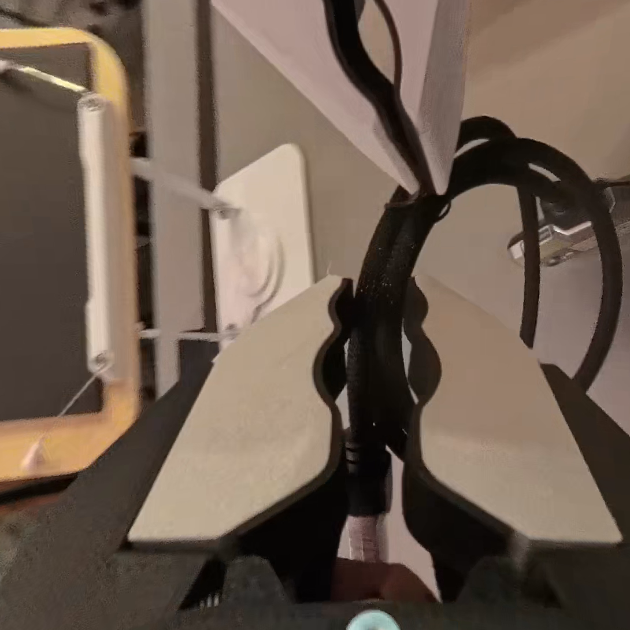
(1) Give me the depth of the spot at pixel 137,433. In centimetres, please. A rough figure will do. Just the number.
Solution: 8
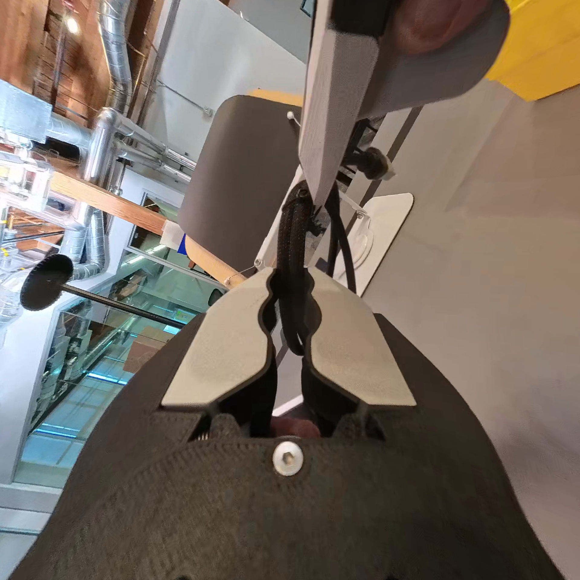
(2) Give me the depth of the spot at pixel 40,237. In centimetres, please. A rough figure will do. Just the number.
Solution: 296
